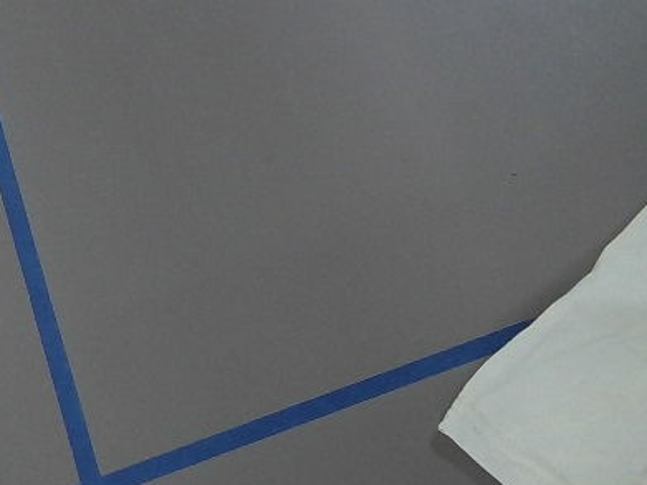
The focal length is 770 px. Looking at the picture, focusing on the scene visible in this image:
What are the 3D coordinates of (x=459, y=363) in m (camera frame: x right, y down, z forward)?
(0.069, 0.061, 0.392)

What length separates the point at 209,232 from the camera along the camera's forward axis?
40.4 cm

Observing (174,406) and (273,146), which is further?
(273,146)

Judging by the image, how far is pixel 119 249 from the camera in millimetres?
400

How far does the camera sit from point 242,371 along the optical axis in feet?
1.272

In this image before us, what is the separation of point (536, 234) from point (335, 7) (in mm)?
169

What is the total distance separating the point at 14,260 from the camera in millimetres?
396

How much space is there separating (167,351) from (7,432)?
0.087 metres

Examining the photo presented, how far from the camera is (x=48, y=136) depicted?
1.352 ft

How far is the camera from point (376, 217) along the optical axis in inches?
16.08

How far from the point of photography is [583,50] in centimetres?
43.5

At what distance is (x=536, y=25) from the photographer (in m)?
0.437

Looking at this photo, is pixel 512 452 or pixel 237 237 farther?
pixel 237 237

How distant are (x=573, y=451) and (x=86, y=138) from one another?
297mm

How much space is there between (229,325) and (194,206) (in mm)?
66

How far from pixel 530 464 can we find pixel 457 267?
4.04 inches

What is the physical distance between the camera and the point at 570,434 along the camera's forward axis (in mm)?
381

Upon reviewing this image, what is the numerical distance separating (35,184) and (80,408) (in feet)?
0.395

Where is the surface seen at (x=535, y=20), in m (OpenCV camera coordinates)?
(0.120, -0.126, 0.438)

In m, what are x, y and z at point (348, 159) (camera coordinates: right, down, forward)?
(0.013, -0.045, 0.415)

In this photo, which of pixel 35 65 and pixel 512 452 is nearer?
pixel 512 452
